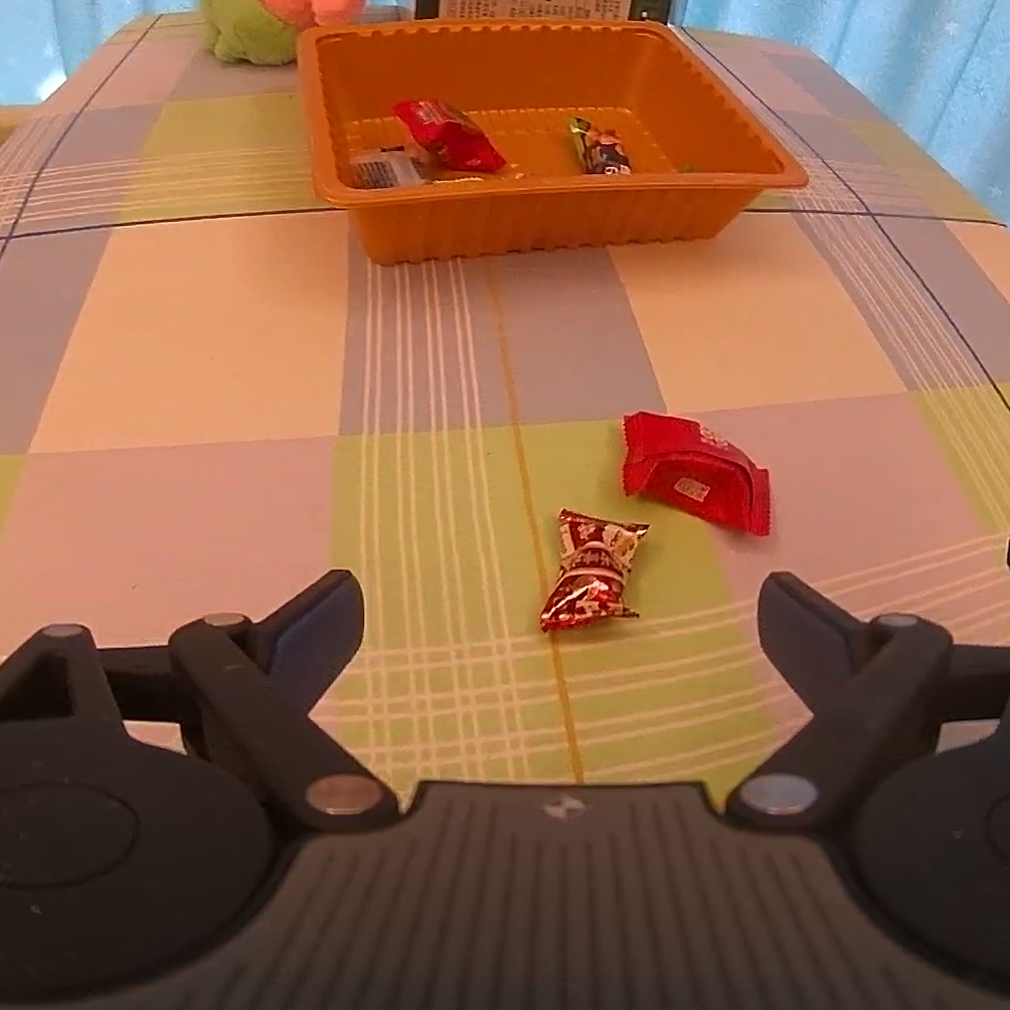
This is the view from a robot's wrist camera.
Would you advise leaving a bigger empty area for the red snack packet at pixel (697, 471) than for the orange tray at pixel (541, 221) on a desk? no
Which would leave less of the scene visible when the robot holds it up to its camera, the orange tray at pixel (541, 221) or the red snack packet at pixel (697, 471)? the orange tray
